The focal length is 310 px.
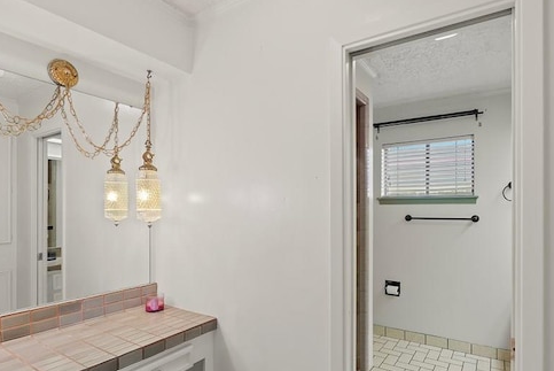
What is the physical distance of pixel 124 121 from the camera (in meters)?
1.92

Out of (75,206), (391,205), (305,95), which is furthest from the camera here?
(391,205)

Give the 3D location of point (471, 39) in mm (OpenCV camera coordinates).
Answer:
(1100, -813, 1704)

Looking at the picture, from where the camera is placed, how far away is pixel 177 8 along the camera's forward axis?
1.73m

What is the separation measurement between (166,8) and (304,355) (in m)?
1.80

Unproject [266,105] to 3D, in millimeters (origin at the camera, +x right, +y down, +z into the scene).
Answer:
(-39, -371, 1498)

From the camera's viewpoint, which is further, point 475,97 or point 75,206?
point 475,97

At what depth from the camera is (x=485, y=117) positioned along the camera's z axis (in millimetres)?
2489

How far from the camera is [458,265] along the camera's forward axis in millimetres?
2548

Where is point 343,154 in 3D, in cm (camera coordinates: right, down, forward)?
(28, -12, 126)

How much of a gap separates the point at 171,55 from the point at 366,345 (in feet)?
7.51

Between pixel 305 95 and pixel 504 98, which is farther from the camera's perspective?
pixel 504 98

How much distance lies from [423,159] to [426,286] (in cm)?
118

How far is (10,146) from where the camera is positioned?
1522 millimetres

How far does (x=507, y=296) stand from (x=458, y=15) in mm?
2302

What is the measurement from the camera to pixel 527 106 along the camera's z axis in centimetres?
90

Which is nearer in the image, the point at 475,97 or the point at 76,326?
the point at 76,326

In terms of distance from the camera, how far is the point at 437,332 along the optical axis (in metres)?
2.61

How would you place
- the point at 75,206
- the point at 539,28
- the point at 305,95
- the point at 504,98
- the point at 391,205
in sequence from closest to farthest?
the point at 539,28 → the point at 305,95 → the point at 75,206 → the point at 504,98 → the point at 391,205

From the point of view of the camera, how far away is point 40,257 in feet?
5.24

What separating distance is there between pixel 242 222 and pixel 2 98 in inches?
45.9

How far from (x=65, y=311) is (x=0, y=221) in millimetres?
506

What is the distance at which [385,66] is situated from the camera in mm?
2060
